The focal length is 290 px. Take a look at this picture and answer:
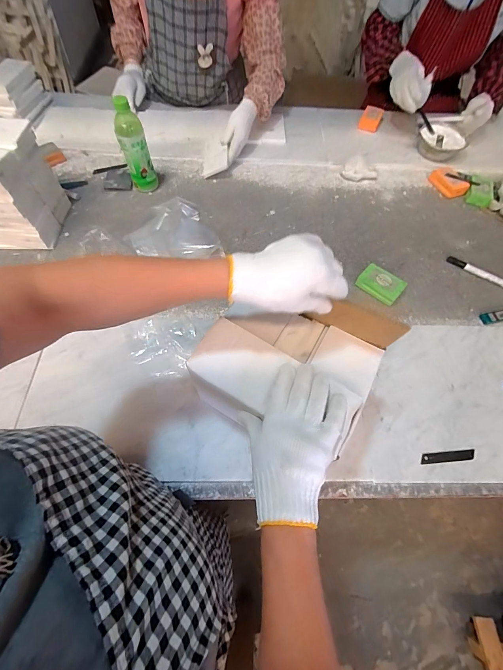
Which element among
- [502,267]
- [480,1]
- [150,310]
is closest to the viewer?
[150,310]

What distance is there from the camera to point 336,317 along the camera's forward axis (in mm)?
446

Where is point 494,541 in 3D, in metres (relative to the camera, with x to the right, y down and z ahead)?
(0.955, 0.814, 1.146)

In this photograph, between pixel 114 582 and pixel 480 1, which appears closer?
pixel 114 582

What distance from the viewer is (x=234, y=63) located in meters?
0.931

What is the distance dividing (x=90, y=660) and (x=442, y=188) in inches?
44.24

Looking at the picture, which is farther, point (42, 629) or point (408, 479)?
point (408, 479)

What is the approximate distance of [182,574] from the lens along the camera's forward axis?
0.207 metres

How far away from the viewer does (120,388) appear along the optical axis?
1.787 feet

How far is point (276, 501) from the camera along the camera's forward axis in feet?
0.980

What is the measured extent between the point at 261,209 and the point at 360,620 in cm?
139.5

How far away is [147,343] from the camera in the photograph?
22.86 inches

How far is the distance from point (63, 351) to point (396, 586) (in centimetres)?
135.5

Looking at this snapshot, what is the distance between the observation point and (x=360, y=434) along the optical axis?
1.706 feet

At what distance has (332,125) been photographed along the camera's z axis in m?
0.967

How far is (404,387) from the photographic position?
1.846 feet

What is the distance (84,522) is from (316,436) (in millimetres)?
221

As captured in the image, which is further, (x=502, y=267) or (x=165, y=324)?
(x=502, y=267)

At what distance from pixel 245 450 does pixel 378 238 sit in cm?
63.3

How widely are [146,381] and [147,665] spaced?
0.424 m

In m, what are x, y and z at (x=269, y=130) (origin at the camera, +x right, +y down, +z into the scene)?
(0.057, -0.654, 0.930)

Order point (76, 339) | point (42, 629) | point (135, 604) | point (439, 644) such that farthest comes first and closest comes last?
point (439, 644) → point (76, 339) → point (135, 604) → point (42, 629)

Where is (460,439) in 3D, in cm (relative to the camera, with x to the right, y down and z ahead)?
(37.8, 19.0, 52.7)
